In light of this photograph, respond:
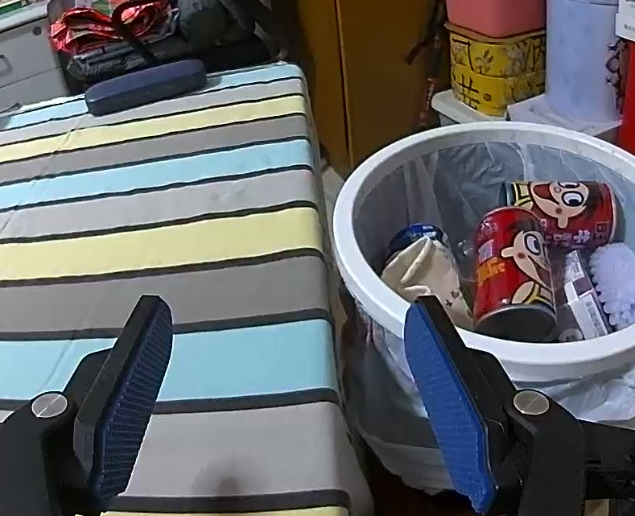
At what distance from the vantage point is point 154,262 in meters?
0.30

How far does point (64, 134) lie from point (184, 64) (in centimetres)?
16.1

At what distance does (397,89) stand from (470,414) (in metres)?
1.07

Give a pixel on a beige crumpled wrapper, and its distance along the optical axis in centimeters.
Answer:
(419, 267), 29.2 centimeters

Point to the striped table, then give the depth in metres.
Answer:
(69, 231), 0.334 metres

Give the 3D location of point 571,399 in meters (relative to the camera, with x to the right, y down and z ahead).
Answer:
(0.123, 0.072, 0.212)

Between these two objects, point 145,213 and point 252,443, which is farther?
point 145,213

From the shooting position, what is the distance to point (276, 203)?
0.34 meters

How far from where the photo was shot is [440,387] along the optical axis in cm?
9.7

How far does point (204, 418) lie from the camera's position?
0.21 meters

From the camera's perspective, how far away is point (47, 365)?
236 mm

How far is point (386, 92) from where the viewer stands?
1.06 metres

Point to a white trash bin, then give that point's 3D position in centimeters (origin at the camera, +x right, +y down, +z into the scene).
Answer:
(520, 360), at (8.8, 4.6, 20.0)

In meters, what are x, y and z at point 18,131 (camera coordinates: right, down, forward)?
(-0.365, -0.144, 0.511)

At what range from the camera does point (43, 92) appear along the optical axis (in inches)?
41.30

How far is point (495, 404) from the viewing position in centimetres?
8.3

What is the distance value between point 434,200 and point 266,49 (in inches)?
30.42

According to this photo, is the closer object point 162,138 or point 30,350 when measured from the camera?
point 30,350

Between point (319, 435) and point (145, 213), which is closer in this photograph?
point (319, 435)

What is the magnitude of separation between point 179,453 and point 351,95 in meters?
0.95
